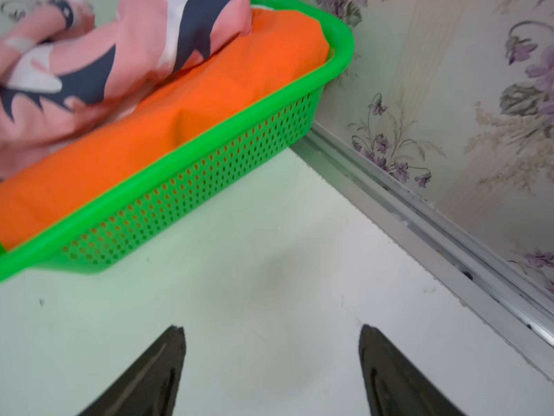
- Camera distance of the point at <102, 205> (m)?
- approximately 0.146 meters
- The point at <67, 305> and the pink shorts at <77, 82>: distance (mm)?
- approximately 187 millimeters
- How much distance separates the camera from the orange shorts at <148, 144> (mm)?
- approximately 178 millimeters
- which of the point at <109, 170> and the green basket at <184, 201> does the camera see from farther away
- the green basket at <184, 201>
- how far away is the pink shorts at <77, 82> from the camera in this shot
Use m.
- approximately 0.170 meters
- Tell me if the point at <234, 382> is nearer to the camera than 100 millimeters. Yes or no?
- no
